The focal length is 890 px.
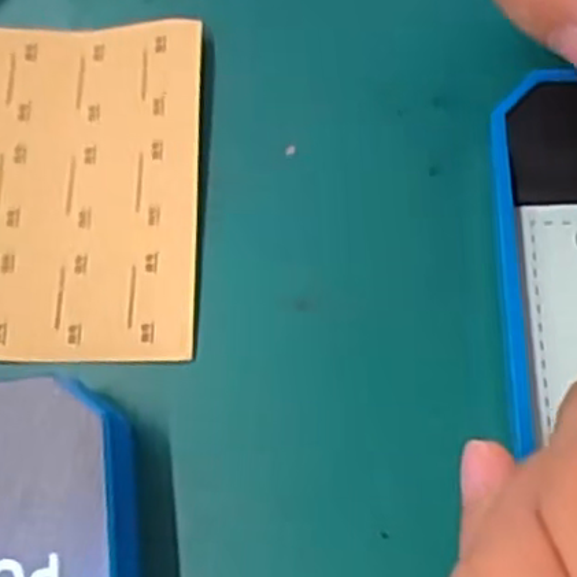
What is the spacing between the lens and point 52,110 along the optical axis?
206 mm

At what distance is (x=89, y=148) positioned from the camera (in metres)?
0.203

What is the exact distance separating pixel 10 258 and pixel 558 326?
118mm

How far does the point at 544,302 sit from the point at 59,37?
12.7 cm

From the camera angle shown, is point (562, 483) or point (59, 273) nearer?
point (562, 483)

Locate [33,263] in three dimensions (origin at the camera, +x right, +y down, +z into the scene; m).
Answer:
(-0.056, -0.006, 0.197)

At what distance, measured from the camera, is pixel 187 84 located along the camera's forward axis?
0.201 meters

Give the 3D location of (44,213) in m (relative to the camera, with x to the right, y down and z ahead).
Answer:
(-0.055, -0.017, 0.200)

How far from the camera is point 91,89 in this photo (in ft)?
0.677

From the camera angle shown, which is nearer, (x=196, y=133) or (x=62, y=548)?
(x=62, y=548)

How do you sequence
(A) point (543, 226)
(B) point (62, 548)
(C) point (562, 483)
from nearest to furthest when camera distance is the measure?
(C) point (562, 483) < (B) point (62, 548) < (A) point (543, 226)

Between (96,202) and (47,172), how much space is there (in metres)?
0.014

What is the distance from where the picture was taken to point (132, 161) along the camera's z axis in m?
0.200

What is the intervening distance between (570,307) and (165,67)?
104mm

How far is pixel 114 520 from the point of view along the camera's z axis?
166mm

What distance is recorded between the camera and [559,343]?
0.591 feet

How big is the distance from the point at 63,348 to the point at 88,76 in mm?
64

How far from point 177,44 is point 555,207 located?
3.64 inches

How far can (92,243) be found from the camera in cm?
19.8

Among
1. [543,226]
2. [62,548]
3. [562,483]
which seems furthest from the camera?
[543,226]

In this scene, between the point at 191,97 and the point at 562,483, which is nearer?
the point at 562,483

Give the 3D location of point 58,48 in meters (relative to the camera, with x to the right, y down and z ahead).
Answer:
(-0.055, -0.057, 0.210)

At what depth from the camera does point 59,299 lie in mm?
195
